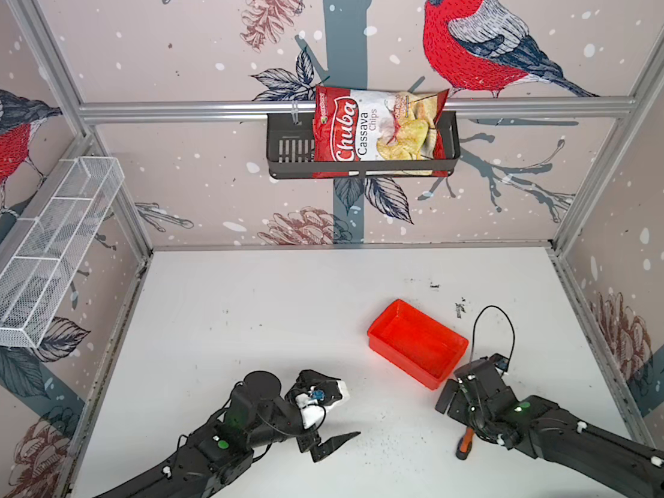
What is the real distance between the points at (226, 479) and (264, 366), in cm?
40.7
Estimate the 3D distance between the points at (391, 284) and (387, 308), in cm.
13.9
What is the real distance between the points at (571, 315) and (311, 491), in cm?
75.6
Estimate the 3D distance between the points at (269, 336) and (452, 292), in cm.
48.3
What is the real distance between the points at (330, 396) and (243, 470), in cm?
16.4
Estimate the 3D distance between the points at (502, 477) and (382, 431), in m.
0.246
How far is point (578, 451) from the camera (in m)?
0.546
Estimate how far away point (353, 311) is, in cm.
109.8
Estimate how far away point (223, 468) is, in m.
0.585
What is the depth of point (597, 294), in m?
1.111
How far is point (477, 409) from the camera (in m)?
0.743
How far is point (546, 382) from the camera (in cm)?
96.9
